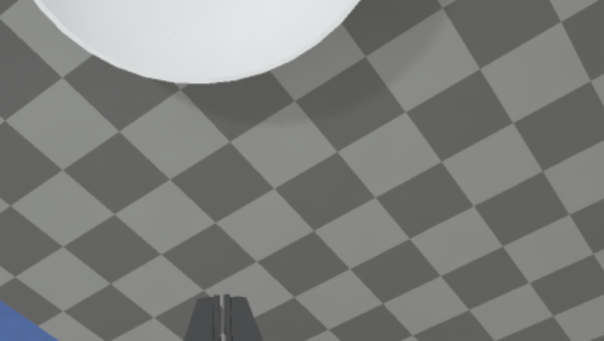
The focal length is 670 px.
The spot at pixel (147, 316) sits 554 millimetres from the camera.
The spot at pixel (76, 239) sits 491 millimetres from the camera.
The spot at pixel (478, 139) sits 479 millimetres from the camera.
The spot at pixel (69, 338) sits 561 millimetres from the camera.
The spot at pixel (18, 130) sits 425 millimetres from the camera.
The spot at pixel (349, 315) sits 581 millimetres from the camera.
